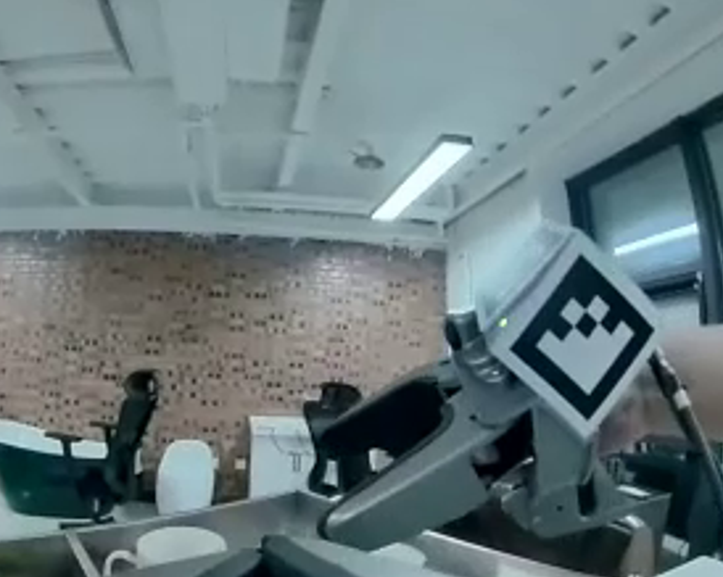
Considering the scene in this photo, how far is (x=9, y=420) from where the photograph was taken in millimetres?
2467

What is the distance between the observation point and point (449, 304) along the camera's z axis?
13.139ft

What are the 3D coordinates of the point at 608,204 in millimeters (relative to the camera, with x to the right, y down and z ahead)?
(1753, -622, 2776)

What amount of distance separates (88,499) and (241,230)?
2454 mm

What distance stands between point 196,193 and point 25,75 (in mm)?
1446

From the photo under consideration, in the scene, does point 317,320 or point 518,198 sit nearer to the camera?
point 518,198

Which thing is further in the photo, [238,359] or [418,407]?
[238,359]

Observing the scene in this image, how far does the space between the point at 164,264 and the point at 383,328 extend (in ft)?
6.890

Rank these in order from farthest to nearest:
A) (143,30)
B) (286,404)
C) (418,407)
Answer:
1. (286,404)
2. (143,30)
3. (418,407)

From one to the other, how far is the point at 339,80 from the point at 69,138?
77.19 inches

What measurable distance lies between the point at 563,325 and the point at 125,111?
2.884 meters

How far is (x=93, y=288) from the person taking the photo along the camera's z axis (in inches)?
117.68

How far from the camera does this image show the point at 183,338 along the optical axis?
3168 millimetres

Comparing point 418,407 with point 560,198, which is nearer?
point 418,407

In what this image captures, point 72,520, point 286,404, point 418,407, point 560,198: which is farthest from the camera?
point 286,404

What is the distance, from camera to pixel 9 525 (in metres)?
1.755

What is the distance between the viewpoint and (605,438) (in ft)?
0.720

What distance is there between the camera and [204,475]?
8.476ft

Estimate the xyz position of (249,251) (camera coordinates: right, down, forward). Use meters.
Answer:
(-0.998, -0.353, 3.528)

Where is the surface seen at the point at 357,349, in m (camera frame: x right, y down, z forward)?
(-0.027, 0.554, 3.675)

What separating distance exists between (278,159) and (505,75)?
171.0 centimetres

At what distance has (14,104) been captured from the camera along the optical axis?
5.768ft

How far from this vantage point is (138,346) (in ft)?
9.915
